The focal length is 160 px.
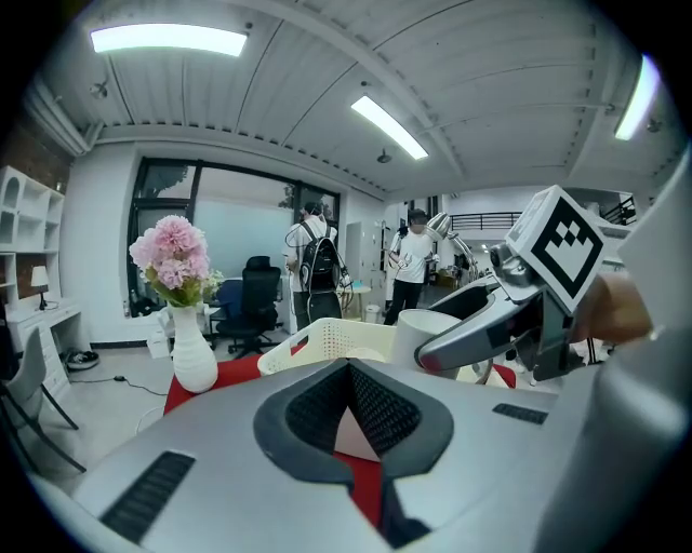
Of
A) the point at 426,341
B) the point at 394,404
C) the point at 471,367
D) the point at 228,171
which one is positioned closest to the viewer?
the point at 394,404

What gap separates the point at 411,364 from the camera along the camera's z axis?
0.447 ft

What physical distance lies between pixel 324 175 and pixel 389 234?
1735 mm

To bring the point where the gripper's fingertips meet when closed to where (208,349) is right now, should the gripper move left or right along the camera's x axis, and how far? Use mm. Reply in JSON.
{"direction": "left", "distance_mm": 318}

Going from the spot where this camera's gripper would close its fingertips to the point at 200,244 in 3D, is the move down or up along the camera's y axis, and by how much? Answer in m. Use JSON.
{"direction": "up", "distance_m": 0.109}

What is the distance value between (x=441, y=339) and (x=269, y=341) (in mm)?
2034

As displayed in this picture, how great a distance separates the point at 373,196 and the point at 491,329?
385.8 centimetres

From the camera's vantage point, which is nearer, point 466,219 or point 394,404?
point 394,404

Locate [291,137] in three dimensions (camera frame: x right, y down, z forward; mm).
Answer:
(-780, -2034, 1853)

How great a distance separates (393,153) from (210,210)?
291.3cm

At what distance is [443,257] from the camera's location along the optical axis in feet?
21.246

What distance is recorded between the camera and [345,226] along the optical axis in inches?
122.69

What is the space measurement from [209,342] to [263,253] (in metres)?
1.538

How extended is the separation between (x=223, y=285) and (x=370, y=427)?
238.3 centimetres

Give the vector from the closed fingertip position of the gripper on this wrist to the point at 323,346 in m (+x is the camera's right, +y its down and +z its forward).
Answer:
(-0.066, 0.125, 0.304)

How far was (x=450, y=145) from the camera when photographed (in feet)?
5.564

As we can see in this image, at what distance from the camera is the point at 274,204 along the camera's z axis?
249.7 centimetres

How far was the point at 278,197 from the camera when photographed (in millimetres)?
2522

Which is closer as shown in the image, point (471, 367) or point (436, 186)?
point (471, 367)

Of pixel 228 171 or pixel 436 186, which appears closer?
pixel 228 171

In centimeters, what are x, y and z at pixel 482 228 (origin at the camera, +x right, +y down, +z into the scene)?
(544.7, -201.9, 525.0)

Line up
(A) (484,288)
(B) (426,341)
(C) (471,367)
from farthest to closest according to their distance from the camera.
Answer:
(C) (471,367), (A) (484,288), (B) (426,341)

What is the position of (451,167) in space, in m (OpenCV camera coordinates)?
(1.850, -1.954, 2.251)

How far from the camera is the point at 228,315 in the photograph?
1565 mm

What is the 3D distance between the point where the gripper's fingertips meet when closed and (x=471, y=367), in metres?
0.292

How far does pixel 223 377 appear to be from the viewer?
1.050 feet

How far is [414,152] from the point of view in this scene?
65.12 inches
